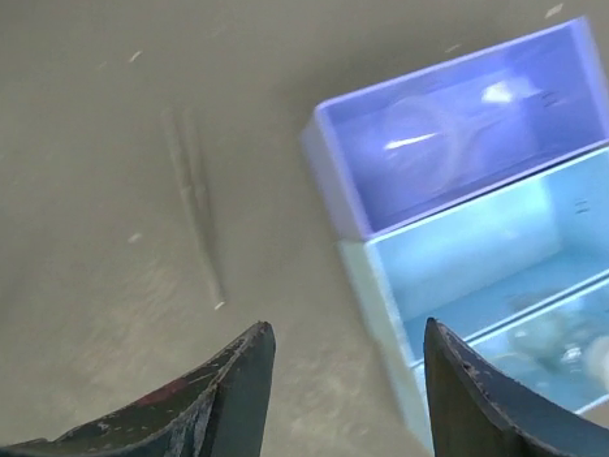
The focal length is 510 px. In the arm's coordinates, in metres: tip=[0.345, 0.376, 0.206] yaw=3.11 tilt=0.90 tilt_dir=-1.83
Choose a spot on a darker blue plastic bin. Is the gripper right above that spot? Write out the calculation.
Darker blue plastic bin: pixel (401, 149)
Spot straight below the gripper: (271, 294)
Gap right in the picture: about 0.085 m
Gap up in the picture: about 0.097 m
Picture right, in the arm's axes = (cos(yaw), sin(yaw)) = (cos(3.11), sin(3.11)) = (-1.000, 0.032)
Picture up, in the arm's axes = (-sin(yaw), cos(yaw)) = (-0.032, -1.000)
Move = gap right * picture right + gap up * picture up = 0.085 * (-1.000, 0.032) + 0.097 * (-0.032, -1.000) = (-0.088, -0.094) m
Target = tip + move = (0.345, 0.376) + (-0.088, -0.094) = (0.257, 0.282) m
Distance to move = sqrt((-0.088)^2 + (-0.094)^2) = 0.129 m
Lined up (within 0.02 m)? 0.129 >= 0.02, so no
